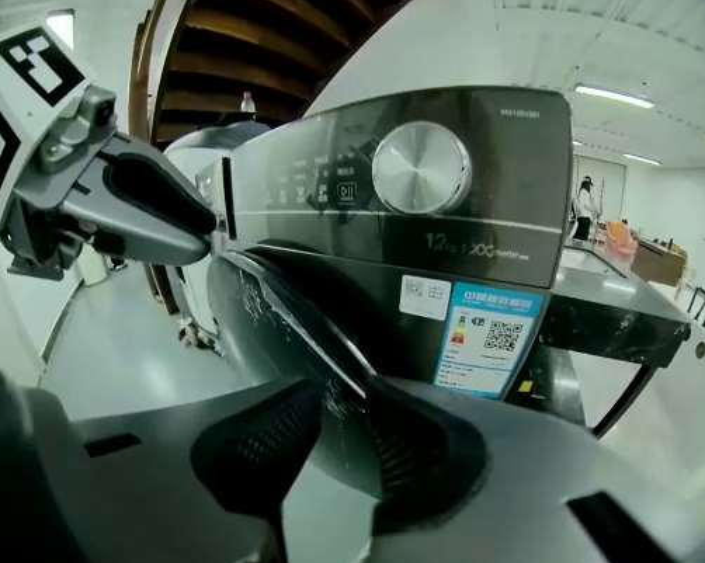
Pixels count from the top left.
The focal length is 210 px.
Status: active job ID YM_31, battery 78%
What's the distance from my viewpoint to the silver knob at (419,167)?
0.128 m
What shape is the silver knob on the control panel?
The silver knob is round.
What distance separates pixel (407,326) from the camera?
0.187 m
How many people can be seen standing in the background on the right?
One person can be seen there.
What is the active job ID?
YM_31
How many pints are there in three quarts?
6 pints
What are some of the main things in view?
Washing machine, gripper, staircase, ceiling lights
